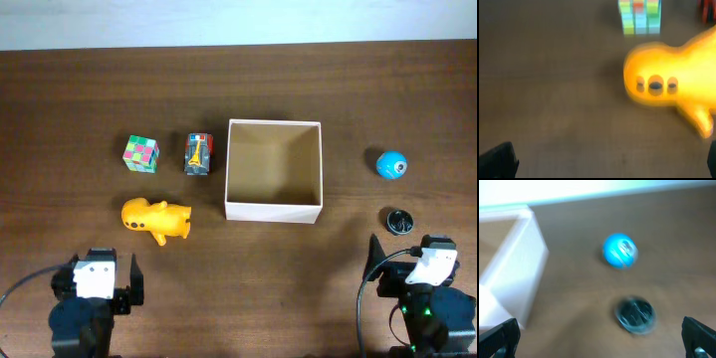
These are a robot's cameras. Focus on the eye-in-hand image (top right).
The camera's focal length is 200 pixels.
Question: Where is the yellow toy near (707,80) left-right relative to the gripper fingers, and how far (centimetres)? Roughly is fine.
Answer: 8 centimetres to the right

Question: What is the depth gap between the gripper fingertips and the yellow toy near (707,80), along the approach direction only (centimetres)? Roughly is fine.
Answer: 9 centimetres

